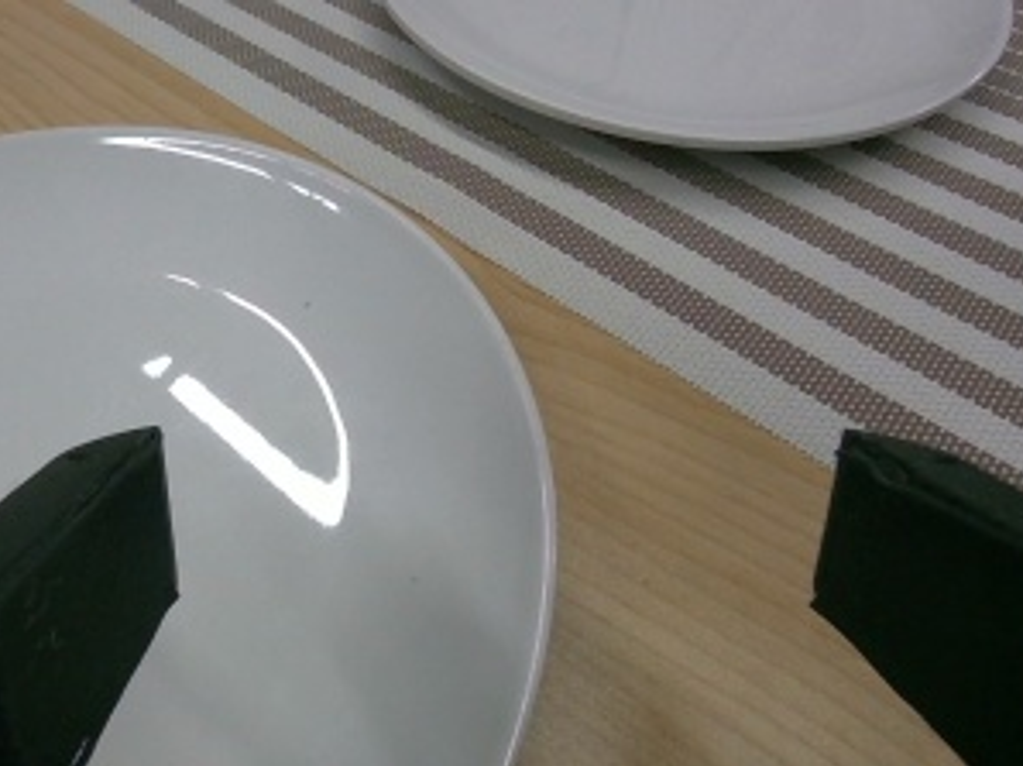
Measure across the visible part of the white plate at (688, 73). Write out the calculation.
True span ≈ 14.1 cm
Edge pixels: (468, 75), (980, 75)
Apparent span = 980 − 468 = 512 px
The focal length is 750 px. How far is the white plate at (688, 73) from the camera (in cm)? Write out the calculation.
Depth = focal length × true span / apparent span = 750 × 14.1 / 512 = 20.7 cm
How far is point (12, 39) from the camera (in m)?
0.248
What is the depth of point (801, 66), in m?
0.230
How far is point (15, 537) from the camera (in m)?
0.065
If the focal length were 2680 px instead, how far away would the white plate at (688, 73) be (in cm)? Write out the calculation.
Depth = focal length × true span / apparent span = 2680 × 14.1 / 512 = 73.8 cm
